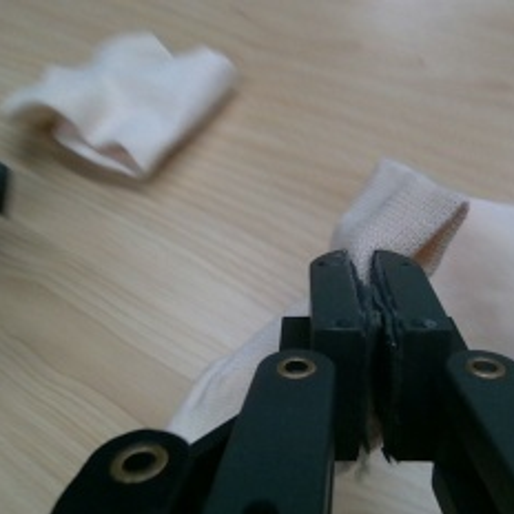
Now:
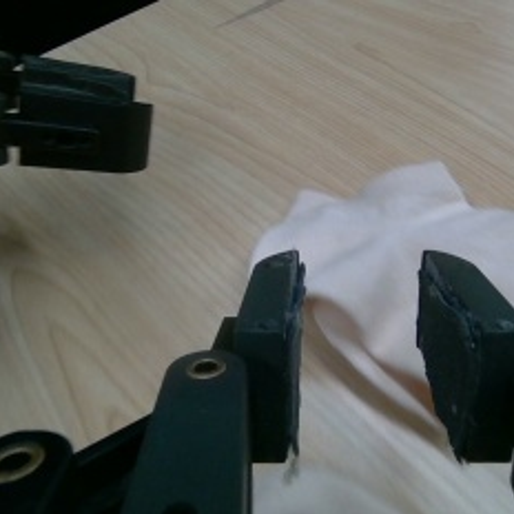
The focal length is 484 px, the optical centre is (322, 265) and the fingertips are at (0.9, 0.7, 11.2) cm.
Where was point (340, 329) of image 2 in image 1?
[69, 134]
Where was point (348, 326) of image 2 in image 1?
[73, 130]
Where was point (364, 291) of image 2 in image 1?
[79, 103]
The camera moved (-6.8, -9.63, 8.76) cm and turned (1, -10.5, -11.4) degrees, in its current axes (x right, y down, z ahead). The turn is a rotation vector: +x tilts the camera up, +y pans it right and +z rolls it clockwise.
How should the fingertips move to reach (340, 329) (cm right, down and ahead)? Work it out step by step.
Match in image 1: (69, 134)
Lens distortion: small
Without the rotation = (69, 134) rotated by (-1, 10.5, 11.4) degrees = (200, 116)
Shift in y = 116 - 329 = -213 px
Pixels from centre = 116 - 265 = -149 px
Depth = (focal length · move down - pixels from centre · move ahead) / shift = (484 · (-9.63) - (-149) · 8.76) / (-213) = (-4660.92 - (-1305.24)) / (-213) = -3355.68 / (-213) = 15.8 cm
Right of the camera = (x - centre x) · depth / focal length = (340 - 322) · 15.8 / 484 = 0.6 cm
Down from the camera = (y - centre y) · depth / focal length = (329 - 265) · 15.8 / 484 = 2.1 cm
Offset = (right, down, depth) - fingertips = (0.6, 2.1, 15.8) - (0.9, 0.7, 11.2) = (-0.3, 1.4, 4.6) cm
Between the fingers? no
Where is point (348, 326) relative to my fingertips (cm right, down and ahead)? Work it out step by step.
Match in image 1: (73, 130)
Lens distortion: small
Without the rotation = (73, 130) rotated by (-1, 10.5, 11.4) degrees = (205, 113)
Shift in y = 113 - 326 = -213 px
Pixels from centre = 113 - 265 = -152 px
Depth = (focal length · move down - pixels from centre · move ahead) / shift = (484 · (-9.63) - (-152) · 8.76) / (-213) = (-4660.92 - (-1331.52)) / (-213) = -3329.4 / (-213) = 15.6 cm
Right of the camera = (x - centre x) · depth / focal length = (348 - 322) · 15.6 / 484 = 0.8 cm
Down from the camera = (y - centre y) · depth / focal length = (326 - 265) · 15.6 / 484 = 2.0 cm
Offset = (right, down, depth) - fingertips = (0.8, 2.0, 15.6) - (0.9, 0.7, 11.2) = (-0.1, 1.3, 4.4) cm
Between the fingers? no
